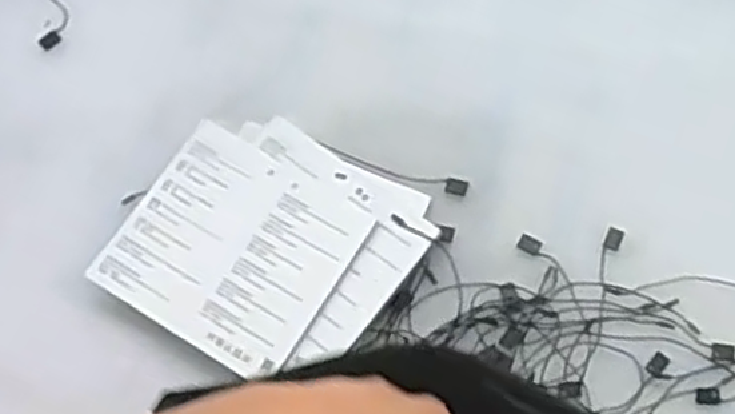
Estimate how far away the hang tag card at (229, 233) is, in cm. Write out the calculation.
Edges: (146, 190), (323, 305)
True size ≈ 9.6 cm
Apparent size = sqrt((323 - 146)^2 + (305 - 190)^2) = 211 px
Focal length ≈ 960 px
Depth = focal length * true size / apparent size = 960 * 9.6 / 211 = 43.7 cm
